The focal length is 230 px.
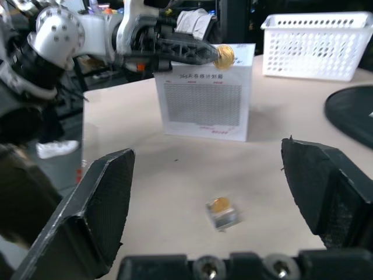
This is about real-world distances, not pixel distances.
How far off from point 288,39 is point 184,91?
335 mm

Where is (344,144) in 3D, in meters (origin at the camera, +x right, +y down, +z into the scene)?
(0.275, 0.006, 0.388)

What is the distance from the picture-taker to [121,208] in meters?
0.083

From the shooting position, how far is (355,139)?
1.245 ft

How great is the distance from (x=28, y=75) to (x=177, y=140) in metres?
0.259

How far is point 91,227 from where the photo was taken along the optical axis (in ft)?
0.204

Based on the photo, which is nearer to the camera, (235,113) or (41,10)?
(41,10)

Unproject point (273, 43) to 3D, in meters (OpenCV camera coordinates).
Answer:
(0.228, -0.244, 0.578)

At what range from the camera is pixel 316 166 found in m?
0.075

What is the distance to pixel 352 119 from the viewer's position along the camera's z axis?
0.407m

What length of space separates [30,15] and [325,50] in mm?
574

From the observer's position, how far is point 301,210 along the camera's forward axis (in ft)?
0.276

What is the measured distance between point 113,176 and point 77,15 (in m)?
0.286

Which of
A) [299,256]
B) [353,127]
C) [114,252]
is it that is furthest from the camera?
[353,127]

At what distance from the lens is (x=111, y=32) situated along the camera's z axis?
0.289 meters

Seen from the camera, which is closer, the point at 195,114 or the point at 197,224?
the point at 197,224

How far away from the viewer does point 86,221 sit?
0.060 metres

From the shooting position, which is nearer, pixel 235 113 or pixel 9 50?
pixel 9 50

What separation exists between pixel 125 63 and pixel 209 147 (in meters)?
0.207

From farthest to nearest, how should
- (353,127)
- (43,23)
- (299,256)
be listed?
(353,127) → (43,23) → (299,256)

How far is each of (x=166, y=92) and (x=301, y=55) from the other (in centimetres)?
36.8

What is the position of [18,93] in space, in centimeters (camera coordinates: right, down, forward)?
(-21.4, -6.0, 29.2)

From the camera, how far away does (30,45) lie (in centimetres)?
27.5
